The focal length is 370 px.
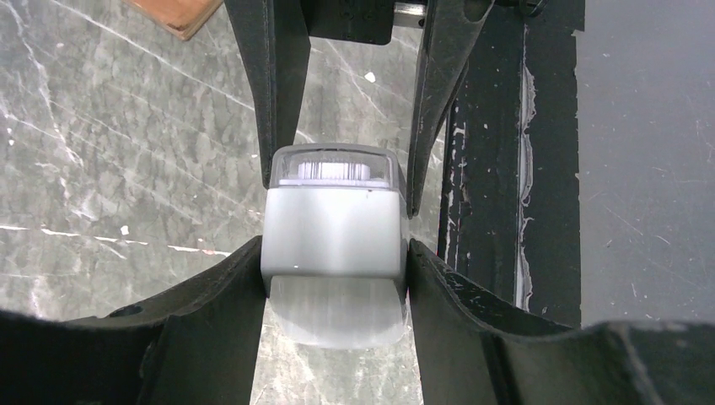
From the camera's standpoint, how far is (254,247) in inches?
4.94

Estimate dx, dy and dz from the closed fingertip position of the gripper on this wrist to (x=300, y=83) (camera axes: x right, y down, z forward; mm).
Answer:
(-19, -72, 15)

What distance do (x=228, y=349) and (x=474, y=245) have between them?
0.830 feet

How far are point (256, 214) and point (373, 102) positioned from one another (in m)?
0.14

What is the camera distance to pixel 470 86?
13.19 inches

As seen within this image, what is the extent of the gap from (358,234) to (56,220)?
308 millimetres

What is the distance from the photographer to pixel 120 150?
30.2 centimetres

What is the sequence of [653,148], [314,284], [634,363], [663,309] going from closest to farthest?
[634,363] < [314,284] < [663,309] < [653,148]

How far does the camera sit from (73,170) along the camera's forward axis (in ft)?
0.97

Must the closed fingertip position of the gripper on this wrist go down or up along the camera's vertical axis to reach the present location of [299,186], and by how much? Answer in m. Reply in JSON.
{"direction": "up", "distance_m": 0.022}

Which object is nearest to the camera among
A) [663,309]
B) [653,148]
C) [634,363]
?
[634,363]

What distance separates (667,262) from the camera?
1.032 feet

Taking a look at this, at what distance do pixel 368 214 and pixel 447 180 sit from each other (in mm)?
235

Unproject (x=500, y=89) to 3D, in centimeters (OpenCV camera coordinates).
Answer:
(13.3, -10.7, 33.5)

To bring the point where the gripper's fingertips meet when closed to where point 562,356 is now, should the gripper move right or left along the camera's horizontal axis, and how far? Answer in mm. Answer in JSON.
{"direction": "right", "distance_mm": 31}

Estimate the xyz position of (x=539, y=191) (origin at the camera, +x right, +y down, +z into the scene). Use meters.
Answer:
(0.160, -0.011, 0.317)

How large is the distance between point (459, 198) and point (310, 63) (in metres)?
0.18

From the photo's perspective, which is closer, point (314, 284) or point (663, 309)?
point (314, 284)

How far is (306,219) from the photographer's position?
9.6 centimetres

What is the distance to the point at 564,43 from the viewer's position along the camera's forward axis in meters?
0.35

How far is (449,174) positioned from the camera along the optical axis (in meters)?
0.32

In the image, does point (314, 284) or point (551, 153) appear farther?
point (551, 153)

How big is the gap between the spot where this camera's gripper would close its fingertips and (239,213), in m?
0.17

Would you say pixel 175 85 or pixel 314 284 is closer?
pixel 314 284

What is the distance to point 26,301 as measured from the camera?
0.901 feet

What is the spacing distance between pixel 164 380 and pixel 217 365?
0.077 ft

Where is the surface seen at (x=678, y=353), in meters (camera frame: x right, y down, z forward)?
(0.028, 0.013, 0.032)
